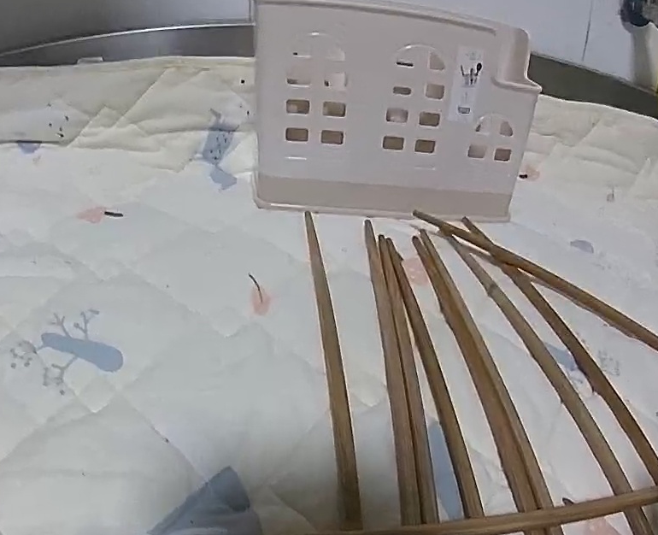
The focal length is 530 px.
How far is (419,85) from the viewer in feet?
1.031

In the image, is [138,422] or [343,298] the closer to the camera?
[138,422]

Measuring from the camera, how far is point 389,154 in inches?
13.35

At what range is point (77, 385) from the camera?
0.688 ft

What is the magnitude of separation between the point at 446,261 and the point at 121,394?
20.5cm

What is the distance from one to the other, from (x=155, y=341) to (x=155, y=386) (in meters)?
0.029

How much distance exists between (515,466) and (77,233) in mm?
284

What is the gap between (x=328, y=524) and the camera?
0.566ft

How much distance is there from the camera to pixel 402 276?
298 mm

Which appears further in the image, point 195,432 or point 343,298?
point 343,298

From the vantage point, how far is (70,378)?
213 mm

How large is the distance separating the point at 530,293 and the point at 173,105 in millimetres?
279

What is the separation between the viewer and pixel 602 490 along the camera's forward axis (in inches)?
7.84

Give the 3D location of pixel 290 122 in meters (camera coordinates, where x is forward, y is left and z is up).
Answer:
(0.324, 0.021, 0.092)

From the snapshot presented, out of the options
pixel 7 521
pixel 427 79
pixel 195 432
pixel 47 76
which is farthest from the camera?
pixel 47 76

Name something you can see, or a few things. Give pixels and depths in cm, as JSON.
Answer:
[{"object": "beige plastic utensil holder", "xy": [390, 107], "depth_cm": 32.2}, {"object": "quilted cream cloth", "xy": [82, 294], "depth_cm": 26.2}]

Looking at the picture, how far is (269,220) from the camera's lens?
344mm

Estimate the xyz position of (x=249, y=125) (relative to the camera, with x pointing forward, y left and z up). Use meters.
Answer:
(0.402, 0.057, 0.113)
